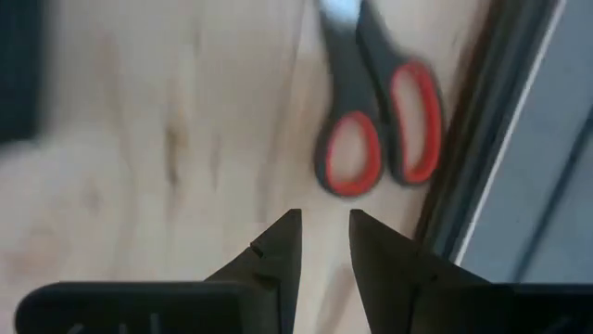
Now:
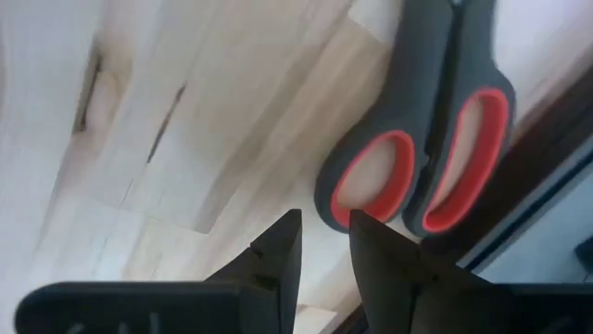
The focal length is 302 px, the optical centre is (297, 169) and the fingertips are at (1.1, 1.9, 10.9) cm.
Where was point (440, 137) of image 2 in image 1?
[387, 108]
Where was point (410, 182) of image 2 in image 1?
[379, 147]
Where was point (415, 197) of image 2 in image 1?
[392, 155]
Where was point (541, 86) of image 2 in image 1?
[454, 50]
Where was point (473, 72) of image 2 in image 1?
[386, 58]
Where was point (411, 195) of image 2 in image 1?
[387, 155]
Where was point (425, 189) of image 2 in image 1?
[396, 149]
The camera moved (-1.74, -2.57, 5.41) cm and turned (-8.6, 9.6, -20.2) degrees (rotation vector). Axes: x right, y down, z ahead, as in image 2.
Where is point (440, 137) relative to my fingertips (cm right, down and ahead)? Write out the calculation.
Same point in image 1: (387, 108)
Lens distortion: small
Corrected for the turn = (387, 108) rotated by (8.6, -9.6, 20.2) degrees = (360, 90)
Parallax in x = 360 - 440 = -80 px
Pixels from centre = 360 - 297 = 63 px
Depth = (focal length * move right - pixels from centre * move ahead) / parallax = (302 * (-1.74) - 63 * 5.41) / (-80) = (-525.48 - 340.83) / (-80) = -866.31 / (-80) = 10.8 cm
Right of the camera = (x - centre x) * depth / focal length = (440 - 297) * 10.8 / 302 = 5.1 cm
Down from the camera = (y - centre y) * depth / focal length = (137 - 169) * 10.8 / 302 = -1.1 cm
Offset = (right, down, depth) - fingertips = (5.1, -1.1, 10.8) - (1.1, 1.9, 10.9) = (4.0, -3.0, -0.1) cm
Between the fingers? no
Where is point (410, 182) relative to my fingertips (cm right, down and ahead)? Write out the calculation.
Same point in image 1: (379, 147)
Lens distortion: small
Corrected for the turn = (379, 147) rotated by (8.6, -9.6, 20.2) degrees = (339, 124)
Parallax in x = 339 - 410 = -71 px
Pixels from centre = 339 - 297 = 42 px
Depth = (focal length * move right - pixels from centre * move ahead) / parallax = (302 * (-1.74) - 42 * 5.41) / (-71) = (-525.48 - 227.22) / (-71) = -752.7 / (-71) = 10.6 cm
Right of the camera = (x - centre x) * depth / focal length = (410 - 297) * 10.6 / 302 = 4.0 cm
Down from the camera = (y - centre y) * depth / focal length = (182 - 169) * 10.6 / 302 = 0.5 cm
Offset = (right, down, depth) - fingertips = (4.0, 0.5, 10.6) - (1.1, 1.9, 10.9) = (2.9, -1.4, -0.3) cm
Between the fingers? maybe
